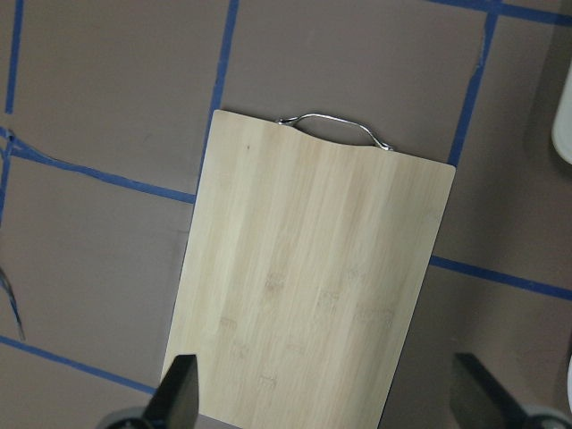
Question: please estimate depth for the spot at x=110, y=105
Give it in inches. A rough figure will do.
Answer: 17 inches.

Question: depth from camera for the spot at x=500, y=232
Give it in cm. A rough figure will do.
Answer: 39 centimeters.

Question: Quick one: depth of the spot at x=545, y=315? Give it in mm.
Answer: 398 millimeters.

